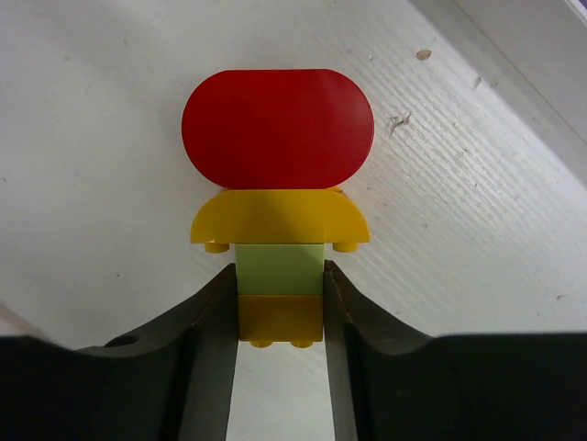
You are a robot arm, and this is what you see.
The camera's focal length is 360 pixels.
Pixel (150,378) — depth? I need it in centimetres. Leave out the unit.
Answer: 5.4
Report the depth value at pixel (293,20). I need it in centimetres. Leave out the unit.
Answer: 14.0
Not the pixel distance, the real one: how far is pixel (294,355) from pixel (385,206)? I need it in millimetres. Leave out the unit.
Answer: 81
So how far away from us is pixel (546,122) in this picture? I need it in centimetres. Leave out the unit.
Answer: 14.7
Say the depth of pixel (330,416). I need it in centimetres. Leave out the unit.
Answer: 17.9
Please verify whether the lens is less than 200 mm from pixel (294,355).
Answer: yes
